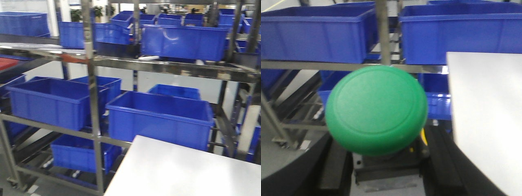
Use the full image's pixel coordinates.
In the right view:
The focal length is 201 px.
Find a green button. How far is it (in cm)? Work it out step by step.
Pixel: (377, 107)
Edge pixels: (326, 110), (427, 110)
Size in pixels = 427 - 326 = 101 px
True size ~ 4.2 cm
Depth = focal length * true size / size in pixels = 201 * 4.2 / 101 = 8.4 cm
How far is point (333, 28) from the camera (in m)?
0.708
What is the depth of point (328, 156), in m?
0.092
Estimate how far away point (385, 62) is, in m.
0.772
